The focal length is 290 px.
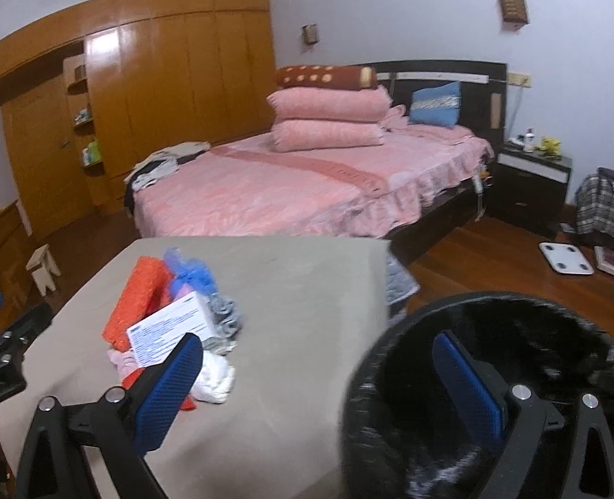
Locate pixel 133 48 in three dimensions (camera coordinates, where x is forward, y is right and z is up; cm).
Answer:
(203.2, -188.5, 214.1)

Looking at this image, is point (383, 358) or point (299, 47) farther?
point (299, 47)

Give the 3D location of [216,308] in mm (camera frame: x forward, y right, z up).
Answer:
(299, -100, -65)

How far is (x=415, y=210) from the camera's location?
1.093 metres

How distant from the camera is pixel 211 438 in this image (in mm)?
216

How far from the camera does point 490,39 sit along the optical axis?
1.258 metres

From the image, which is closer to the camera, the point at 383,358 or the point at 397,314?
the point at 383,358

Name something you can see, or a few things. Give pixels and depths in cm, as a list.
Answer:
- bin (403, 407): 25.7 cm

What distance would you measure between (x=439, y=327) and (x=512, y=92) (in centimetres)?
199.2

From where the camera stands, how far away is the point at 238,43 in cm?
276.2

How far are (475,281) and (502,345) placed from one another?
0.922 m

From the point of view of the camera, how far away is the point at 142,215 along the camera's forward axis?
3.848ft

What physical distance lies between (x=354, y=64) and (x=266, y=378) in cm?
285.5

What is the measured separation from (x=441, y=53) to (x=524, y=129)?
859mm

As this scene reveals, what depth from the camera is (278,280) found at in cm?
42.7

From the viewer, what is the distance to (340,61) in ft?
7.974

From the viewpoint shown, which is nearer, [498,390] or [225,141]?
[498,390]

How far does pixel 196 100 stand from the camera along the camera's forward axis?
9.144 feet
